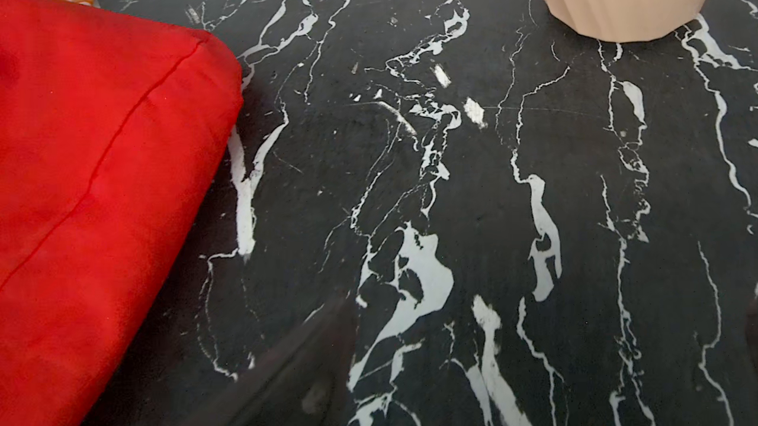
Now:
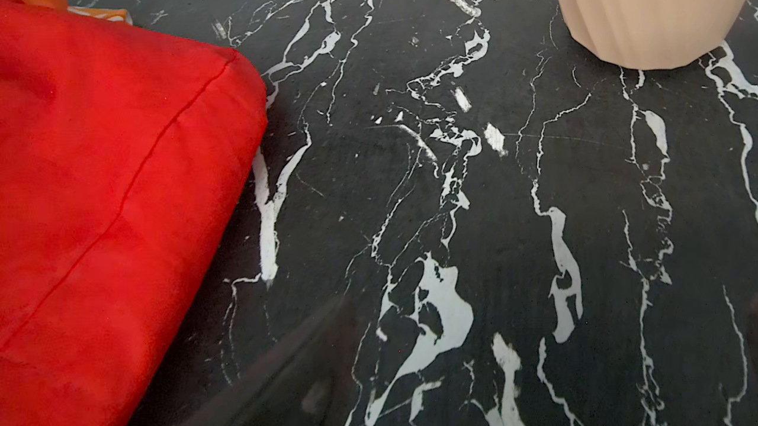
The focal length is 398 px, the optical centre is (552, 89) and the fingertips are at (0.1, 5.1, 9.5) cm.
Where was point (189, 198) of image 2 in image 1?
[161, 175]
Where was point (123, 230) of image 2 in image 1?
[92, 207]
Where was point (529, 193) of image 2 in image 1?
[509, 162]
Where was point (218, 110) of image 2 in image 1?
[191, 88]
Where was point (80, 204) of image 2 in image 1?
[46, 182]
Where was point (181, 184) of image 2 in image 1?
[153, 161]
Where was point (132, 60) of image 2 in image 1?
[100, 41]
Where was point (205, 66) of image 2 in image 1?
[177, 46]
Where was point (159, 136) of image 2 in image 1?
[129, 114]
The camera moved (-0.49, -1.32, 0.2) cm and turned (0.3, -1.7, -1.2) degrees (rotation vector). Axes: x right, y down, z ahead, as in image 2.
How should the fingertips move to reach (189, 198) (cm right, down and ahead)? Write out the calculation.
In image 1: (161, 175)
Lens distortion: small
With the camera's turn undone = (161, 175) rotated by (-0.3, 1.7, 1.2) degrees = (181, 167)
Disparity in y = 167 - 198 = -31 px
Pixels from centre = 167 - 89 = 78 px
Depth = (focal length · move down - pixels from centre · move ahead) / disparity = (398 · (-1.32) - 78 · 0.2) / (-31) = (-525.36 - 15.6) / (-31) = -540.96 / (-31) = 17.5 cm
Right of the camera ≈ -16.0 cm
Down from the camera ≈ 4.5 cm
From the fingertips = (right, down, depth) - fingertips = (-16.0, 4.5, 17.5) - (0.1, 5.1, 9.5) = (-16.1, -0.6, 8.0) cm
Would the fingertips close on that exact spot? no
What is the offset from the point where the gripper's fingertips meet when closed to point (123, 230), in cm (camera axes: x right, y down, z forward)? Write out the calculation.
In image 1: (92, 207)
Lens distortion: small
With the camera's turn undone = (92, 207) rotated by (-0.3, 1.7, 1.2) degrees = (116, 196)
Disparity in y = 196 - 230 = -34 px
Pixels from centre = 196 - 89 = 107 px
Depth = (focal length · move down - pixels from centre · move ahead) / disparity = (398 · (-1.32) - 107 · 0.2) / (-34) = (-525.36 - 21.4) / (-34) = -546.76 / (-34) = 16.1 cm
Right of the camera ≈ -17.4 cm
Down from the camera ≈ 5.3 cm
From the fingertips = (right, down, depth) - fingertips = (-17.4, 5.3, 16.1) - (0.1, 5.1, 9.5) = (-17.5, 0.2, 6.6) cm
Would the fingertips close on that exact spot? no
